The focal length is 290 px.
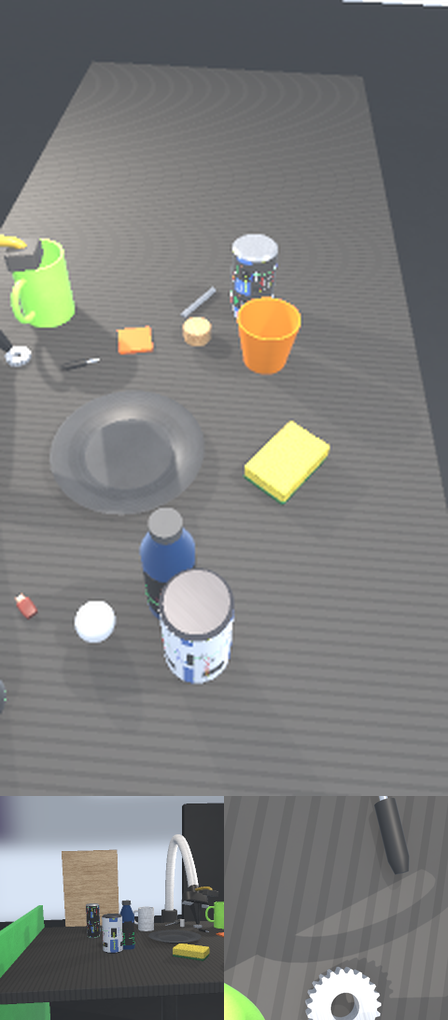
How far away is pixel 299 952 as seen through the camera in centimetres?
13.7

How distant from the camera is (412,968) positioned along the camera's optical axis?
0.149 m

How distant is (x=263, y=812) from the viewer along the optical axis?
0.450 ft

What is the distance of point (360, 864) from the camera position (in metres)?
0.146

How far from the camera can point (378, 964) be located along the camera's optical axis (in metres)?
0.145

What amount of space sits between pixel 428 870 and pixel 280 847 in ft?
0.256

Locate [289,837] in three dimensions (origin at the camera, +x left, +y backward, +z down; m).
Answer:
(0.022, -0.139, -0.034)

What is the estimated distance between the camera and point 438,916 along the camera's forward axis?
15.5 cm

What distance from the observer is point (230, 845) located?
0.435 ft

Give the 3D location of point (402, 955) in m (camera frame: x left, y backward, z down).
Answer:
(-0.034, -0.149, 0.025)

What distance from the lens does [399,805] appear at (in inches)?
6.03

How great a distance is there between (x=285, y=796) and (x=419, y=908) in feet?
0.289

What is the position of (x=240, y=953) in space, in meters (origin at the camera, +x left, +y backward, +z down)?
(0.044, -0.131, 0.021)

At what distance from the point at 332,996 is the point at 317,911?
40 mm

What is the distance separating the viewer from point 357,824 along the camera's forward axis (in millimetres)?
147

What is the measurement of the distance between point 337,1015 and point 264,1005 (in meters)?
0.035
